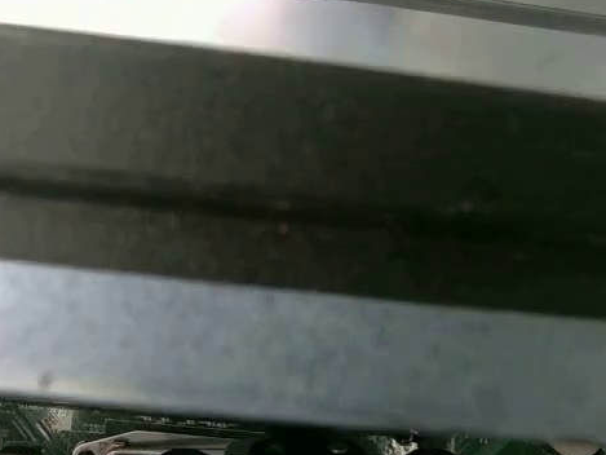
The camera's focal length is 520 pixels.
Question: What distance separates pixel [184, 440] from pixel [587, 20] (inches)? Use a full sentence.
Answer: Taking depth into account, pixel [184, 440] and pixel [587, 20] are 9.5 inches apart.

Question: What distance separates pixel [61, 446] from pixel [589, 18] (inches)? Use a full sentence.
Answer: Taking depth into account, pixel [61, 446] and pixel [589, 18] are 10.7 inches apart.

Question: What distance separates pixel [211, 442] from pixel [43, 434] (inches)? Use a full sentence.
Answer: Taking depth into account, pixel [211, 442] and pixel [43, 434] are 2.1 inches apart.

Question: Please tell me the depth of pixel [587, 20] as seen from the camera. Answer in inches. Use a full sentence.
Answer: Pixel [587, 20] is at a depth of 9.2 inches.

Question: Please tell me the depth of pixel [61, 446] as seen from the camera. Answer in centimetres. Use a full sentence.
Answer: Measured from the camera, pixel [61, 446] is 15.9 centimetres away.

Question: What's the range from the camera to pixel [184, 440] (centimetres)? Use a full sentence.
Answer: The range from the camera to pixel [184, 440] is 16.5 centimetres.

